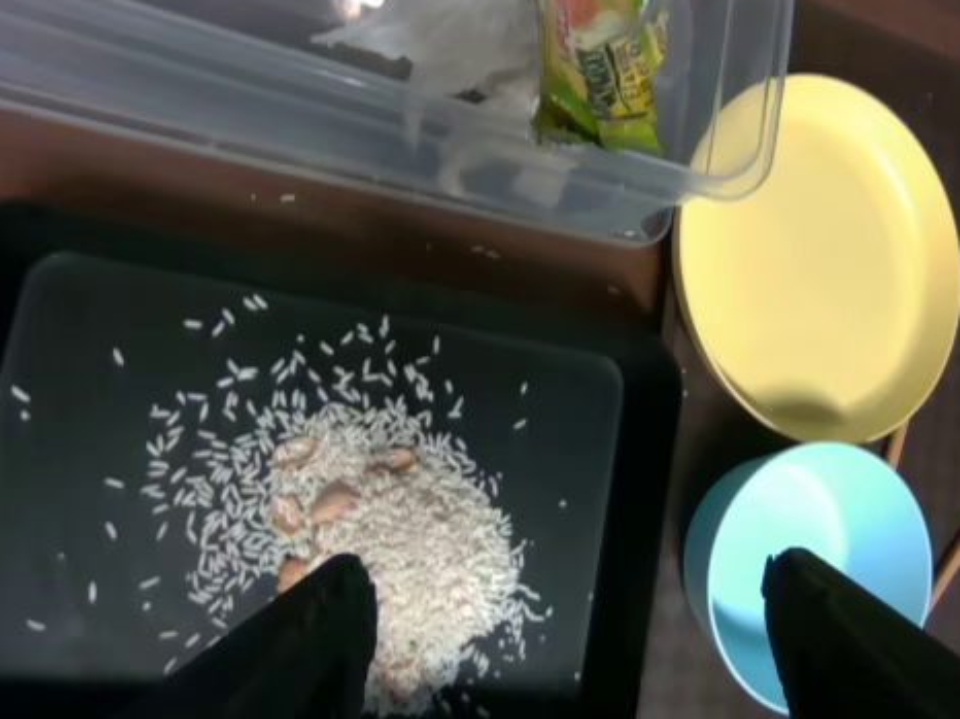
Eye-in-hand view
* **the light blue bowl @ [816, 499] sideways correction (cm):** 13 to the right
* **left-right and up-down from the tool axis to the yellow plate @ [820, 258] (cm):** 14 to the right / 4 down
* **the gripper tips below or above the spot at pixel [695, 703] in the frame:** above
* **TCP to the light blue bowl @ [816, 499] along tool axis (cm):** 20
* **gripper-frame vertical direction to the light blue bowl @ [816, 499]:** down
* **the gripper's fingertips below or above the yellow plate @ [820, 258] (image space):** below
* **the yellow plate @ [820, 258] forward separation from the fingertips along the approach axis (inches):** 11
